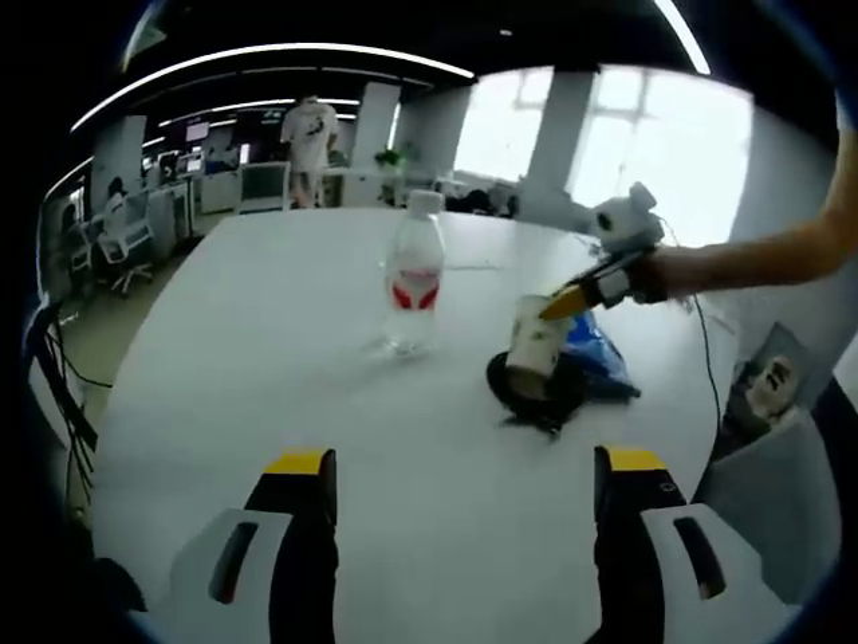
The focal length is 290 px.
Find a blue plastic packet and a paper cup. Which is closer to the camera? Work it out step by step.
Blue plastic packet: pixel (587, 345), depth ≈ 33.5 cm
Paper cup: pixel (538, 342), depth ≈ 28.6 cm
Comparison: 28.6 < 33.5
Answer: paper cup
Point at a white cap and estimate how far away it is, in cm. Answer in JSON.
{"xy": [424, 201], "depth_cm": 23.7}
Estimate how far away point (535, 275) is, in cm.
66.2
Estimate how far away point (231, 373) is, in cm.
22.9
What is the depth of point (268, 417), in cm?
20.5
